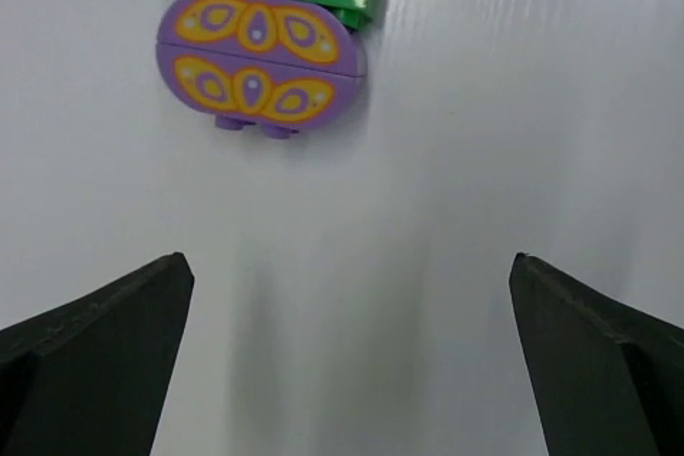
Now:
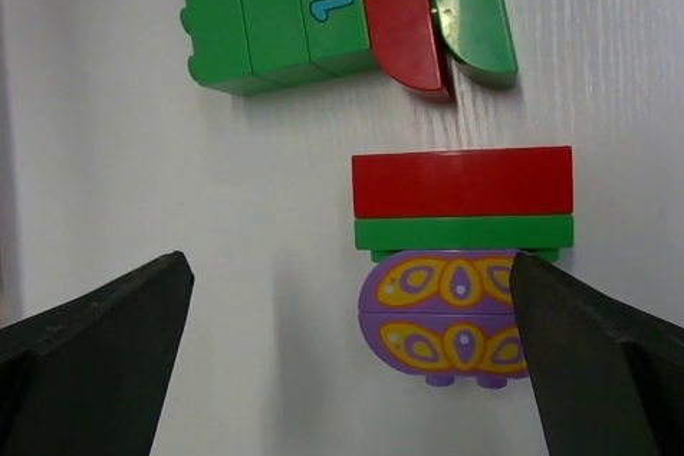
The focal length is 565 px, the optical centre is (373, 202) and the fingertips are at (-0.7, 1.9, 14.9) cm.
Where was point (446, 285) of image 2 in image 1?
[243, 28]
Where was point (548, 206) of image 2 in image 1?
out of view
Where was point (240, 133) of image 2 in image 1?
out of view
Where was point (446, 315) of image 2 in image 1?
[239, 58]
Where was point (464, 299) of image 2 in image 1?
[259, 45]
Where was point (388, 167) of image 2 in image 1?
out of view
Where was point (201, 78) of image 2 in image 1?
out of view
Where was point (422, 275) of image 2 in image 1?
[222, 14]
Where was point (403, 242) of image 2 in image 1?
out of view
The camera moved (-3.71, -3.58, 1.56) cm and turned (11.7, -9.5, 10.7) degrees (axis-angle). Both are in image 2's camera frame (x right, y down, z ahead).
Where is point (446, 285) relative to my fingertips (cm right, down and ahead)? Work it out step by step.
Match in image 1: (243, 28)
Lens distortion: small
Without the rotation = (243, 28) rotated by (-11.7, 9.5, -10.7) degrees = (324, 168)
Disparity in x = 324 - 446 = -122 px
Pixels from centre = 324 - 373 = -49 px
Depth = (focal length * move right - pixels from centre * move ahead) / disparity = (565 * (-3.71) - (-49) * 1.56) / (-122) = (-2096.15 - (-76.44)) / (-122) = -2019.71 / (-122) = 16.6 cm
Right of the camera = (x - centre x) * depth / focal length = (446 - 373) * 16.6 / 565 = 2.1 cm
Down from the camera = (y - centre y) * depth / focal length = (285 - 202) * 16.6 / 565 = 2.4 cm
From the fingertips = (right, down, depth) - fingertips = (2.1, 2.4, 16.6) - (-0.7, 1.9, 14.9) = (2.8, 0.5, 1.7) cm
Between the fingers? maybe
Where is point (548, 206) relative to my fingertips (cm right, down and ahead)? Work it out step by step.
Match in image 1: out of view, so can't triangulate
Depth by eye: about 15.8 cm
Right of the camera = (x - centre x) * depth / focal length = (548 - 373) * 15.8 / 565 = 4.9 cm
Down from the camera = (y - centre y) * depth / focal length = (206 - 202) * 15.8 / 565 = 0.1 cm
From the fingertips = (right, down, depth) - fingertips = (4.9, 0.1, 15.8) - (-0.7, 1.9, 14.9) = (5.6, -1.8, 0.9) cm
Between the fingers? no
